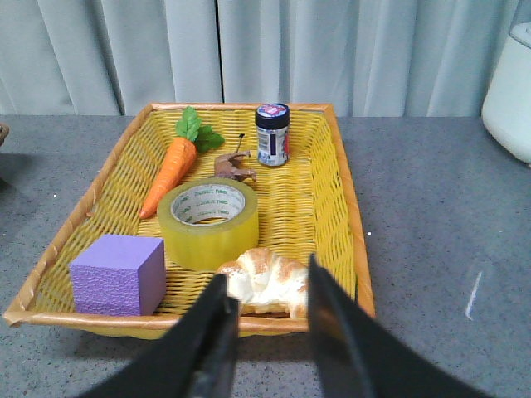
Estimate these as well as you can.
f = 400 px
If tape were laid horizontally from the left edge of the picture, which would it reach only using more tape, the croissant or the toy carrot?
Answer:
The croissant
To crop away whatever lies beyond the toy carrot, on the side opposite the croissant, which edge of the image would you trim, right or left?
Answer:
Left
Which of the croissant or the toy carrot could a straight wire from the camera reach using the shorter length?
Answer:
The croissant
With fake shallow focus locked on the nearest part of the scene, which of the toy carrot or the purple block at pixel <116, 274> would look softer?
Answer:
The toy carrot
